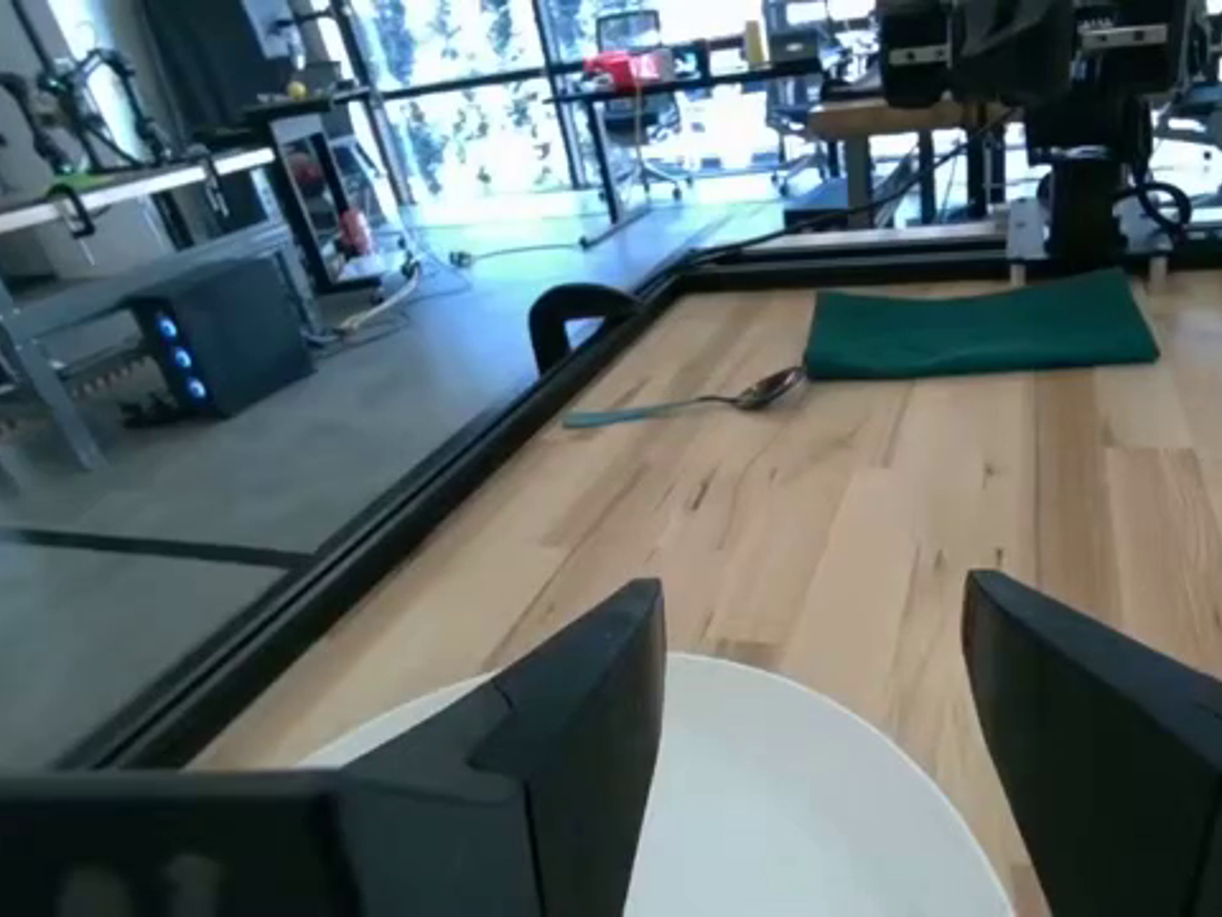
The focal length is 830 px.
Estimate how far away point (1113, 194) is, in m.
0.651
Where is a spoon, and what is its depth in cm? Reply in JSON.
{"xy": [780, 383], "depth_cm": 55.2}
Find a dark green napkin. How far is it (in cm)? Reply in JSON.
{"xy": [1067, 322], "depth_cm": 57.4}
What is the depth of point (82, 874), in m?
0.037
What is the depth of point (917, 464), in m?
0.457
